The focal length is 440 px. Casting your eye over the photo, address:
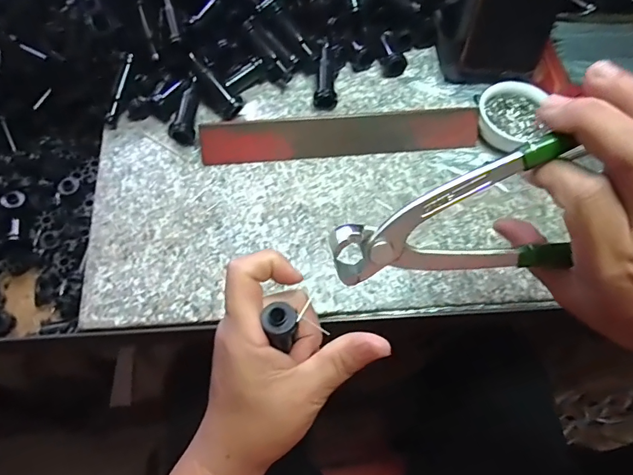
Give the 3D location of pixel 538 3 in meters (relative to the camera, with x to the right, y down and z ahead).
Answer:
(0.216, -0.229, 0.460)

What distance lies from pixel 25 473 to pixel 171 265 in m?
0.917

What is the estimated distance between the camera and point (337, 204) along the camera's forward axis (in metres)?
0.401

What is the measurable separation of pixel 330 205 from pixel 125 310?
196 millimetres

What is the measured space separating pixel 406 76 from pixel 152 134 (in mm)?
270

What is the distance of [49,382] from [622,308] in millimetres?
1122

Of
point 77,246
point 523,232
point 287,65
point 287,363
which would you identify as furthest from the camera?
point 287,65

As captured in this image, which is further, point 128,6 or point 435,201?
point 128,6

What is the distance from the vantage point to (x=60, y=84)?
42.8 centimetres

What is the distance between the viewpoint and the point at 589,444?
85.1cm

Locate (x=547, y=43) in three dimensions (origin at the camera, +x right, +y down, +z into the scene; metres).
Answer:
(0.227, -0.190, 0.459)

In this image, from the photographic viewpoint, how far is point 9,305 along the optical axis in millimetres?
358

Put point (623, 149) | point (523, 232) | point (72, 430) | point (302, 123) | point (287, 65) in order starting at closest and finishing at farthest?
point (623, 149) → point (523, 232) → point (302, 123) → point (287, 65) → point (72, 430)

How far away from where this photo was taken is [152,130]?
0.426 metres

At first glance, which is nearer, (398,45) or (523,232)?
(523,232)

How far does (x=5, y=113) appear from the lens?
41.2 cm

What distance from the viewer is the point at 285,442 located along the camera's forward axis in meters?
0.228

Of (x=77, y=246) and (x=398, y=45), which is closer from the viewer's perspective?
(x=77, y=246)

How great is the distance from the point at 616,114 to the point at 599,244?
0.184 feet

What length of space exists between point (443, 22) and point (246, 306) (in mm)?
428

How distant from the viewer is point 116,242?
0.365 m

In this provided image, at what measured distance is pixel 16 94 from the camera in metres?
0.409

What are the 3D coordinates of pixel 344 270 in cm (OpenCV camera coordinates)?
(1.5, 1.8, 23.8)
